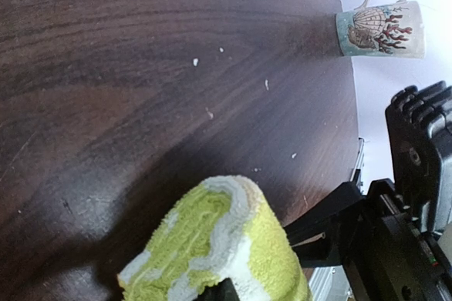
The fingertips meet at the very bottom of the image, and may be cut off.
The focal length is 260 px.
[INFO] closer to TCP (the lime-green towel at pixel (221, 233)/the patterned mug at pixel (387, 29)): The lime-green towel
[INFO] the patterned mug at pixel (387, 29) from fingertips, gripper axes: Right 24.8 cm, up 13.4 cm, forward 27.3 cm
